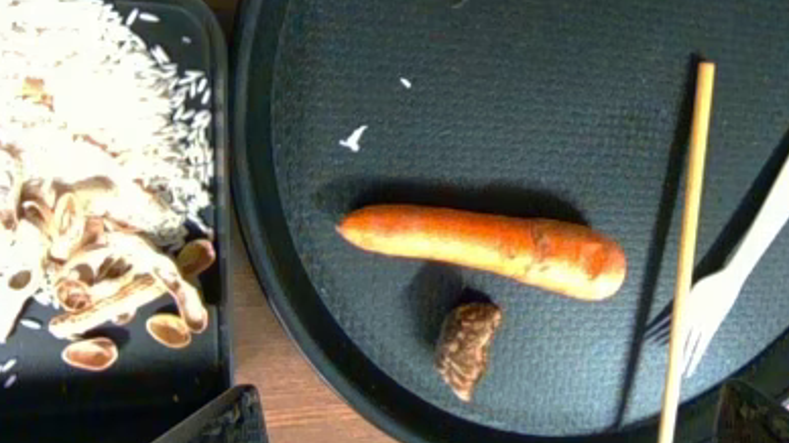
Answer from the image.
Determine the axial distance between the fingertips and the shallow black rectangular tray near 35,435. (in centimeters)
Approx. 12.0 cm.
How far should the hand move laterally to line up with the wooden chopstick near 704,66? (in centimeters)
10.1 cm to the right or so.
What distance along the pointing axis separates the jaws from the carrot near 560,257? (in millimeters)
175 mm more.
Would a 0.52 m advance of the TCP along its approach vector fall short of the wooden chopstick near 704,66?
nope
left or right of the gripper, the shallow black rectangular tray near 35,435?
The shallow black rectangular tray near 35,435? left.
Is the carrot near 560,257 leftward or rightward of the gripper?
Should be right.
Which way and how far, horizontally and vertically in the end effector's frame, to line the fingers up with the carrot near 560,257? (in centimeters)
It's 2.9 cm to the right and 8.2 cm down in the gripper's frame.
